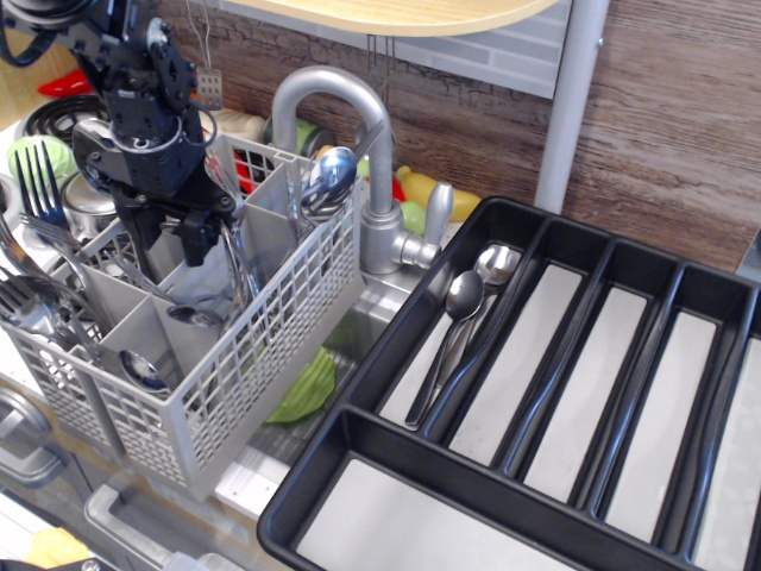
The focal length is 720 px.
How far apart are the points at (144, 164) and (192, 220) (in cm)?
4.7
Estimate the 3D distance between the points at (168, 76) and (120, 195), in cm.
11.6
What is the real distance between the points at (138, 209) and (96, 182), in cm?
3.2
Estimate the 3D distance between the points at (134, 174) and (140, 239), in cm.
6.8
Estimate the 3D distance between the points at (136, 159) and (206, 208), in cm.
4.9
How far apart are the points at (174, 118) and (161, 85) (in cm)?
3.2
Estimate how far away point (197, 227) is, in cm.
45.7
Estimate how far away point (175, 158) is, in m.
0.434
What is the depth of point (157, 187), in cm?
44.2
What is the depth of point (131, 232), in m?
0.492
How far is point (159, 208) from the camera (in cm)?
47.2
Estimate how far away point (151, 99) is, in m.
0.386
